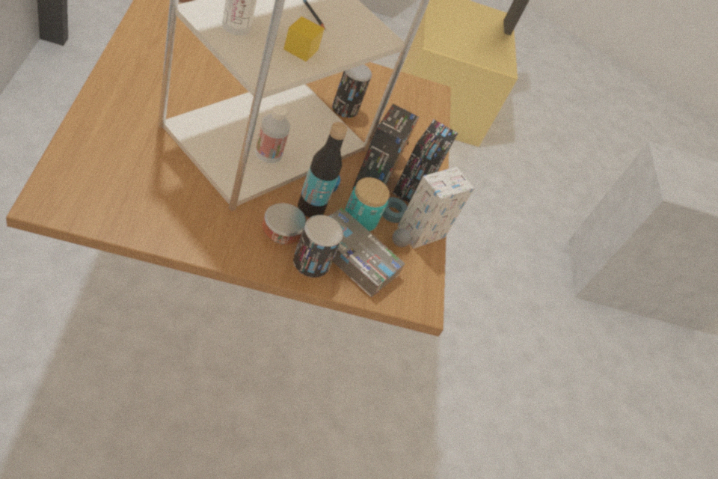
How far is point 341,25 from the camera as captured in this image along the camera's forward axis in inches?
55.85

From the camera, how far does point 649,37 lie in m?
3.830

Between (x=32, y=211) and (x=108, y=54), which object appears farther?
(x=108, y=54)

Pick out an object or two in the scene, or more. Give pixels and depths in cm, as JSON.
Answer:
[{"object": "jar", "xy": [368, 202], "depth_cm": 143.4}]

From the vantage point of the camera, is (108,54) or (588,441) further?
(588,441)

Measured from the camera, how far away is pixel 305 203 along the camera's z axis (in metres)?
1.464

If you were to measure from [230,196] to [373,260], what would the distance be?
31.7 centimetres

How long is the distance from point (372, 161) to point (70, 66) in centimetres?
176.7

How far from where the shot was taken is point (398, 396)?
7.430ft

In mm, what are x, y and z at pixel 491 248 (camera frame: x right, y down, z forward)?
(515, 34, 2793)

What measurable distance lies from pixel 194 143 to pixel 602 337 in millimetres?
1801

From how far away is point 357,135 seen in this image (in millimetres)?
1691

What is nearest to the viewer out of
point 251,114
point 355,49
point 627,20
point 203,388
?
point 251,114

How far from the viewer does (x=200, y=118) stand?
1557 millimetres

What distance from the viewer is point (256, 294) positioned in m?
2.351

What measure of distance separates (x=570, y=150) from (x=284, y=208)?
224.6 centimetres

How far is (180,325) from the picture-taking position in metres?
2.201

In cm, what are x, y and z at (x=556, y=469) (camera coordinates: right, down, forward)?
(62.3, 72.7, 226.2)
